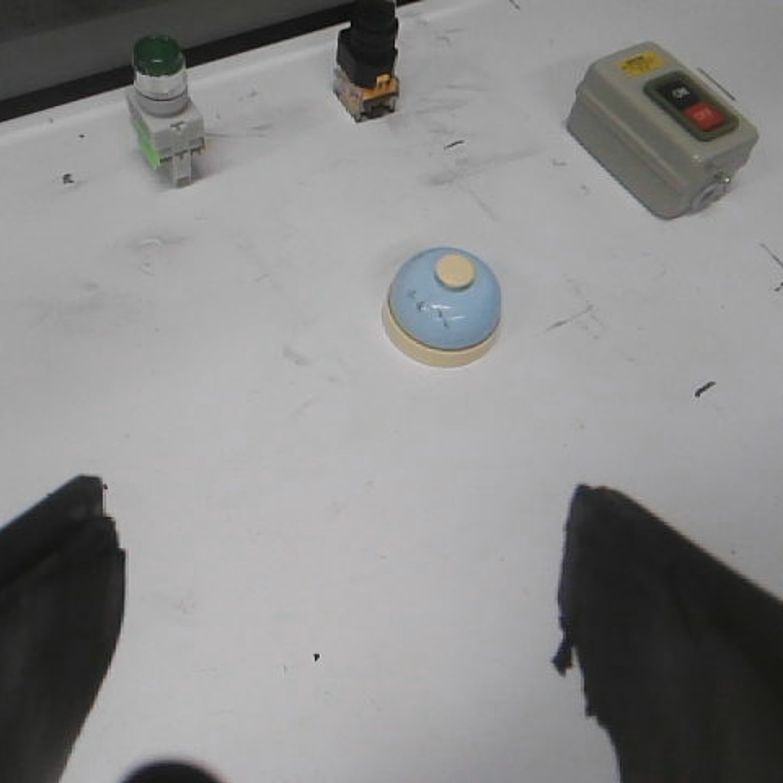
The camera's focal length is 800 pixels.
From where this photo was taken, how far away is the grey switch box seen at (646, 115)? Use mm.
Somewhere near 463 mm.
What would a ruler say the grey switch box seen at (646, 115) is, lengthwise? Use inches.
Around 4.4 in, longest side.
